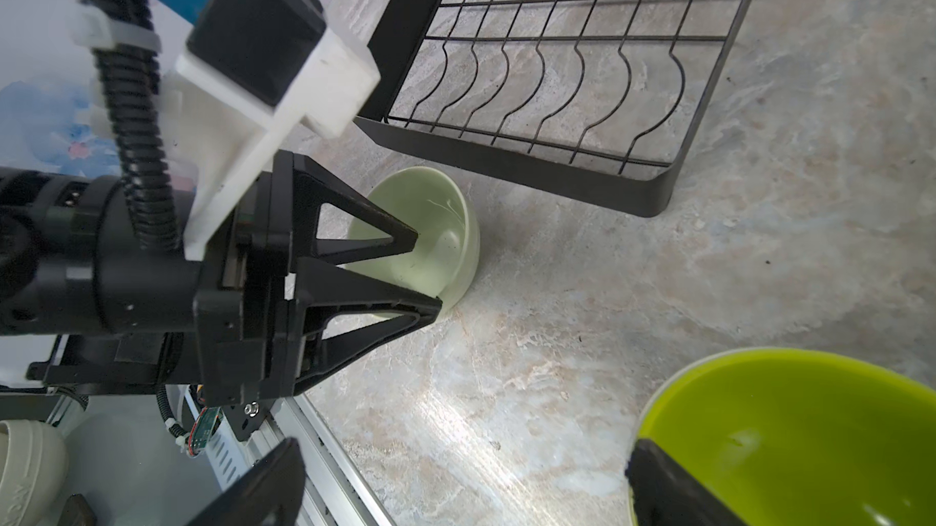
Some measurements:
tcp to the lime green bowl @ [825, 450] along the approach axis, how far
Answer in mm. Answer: 38 mm
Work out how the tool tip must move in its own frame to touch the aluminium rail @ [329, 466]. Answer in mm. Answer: Left: 130 mm, down: 208 mm and forward: 140 mm
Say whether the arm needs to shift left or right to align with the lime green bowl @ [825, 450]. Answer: Right
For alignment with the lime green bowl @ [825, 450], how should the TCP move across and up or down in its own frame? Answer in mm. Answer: Right: 153 mm and down: 47 mm
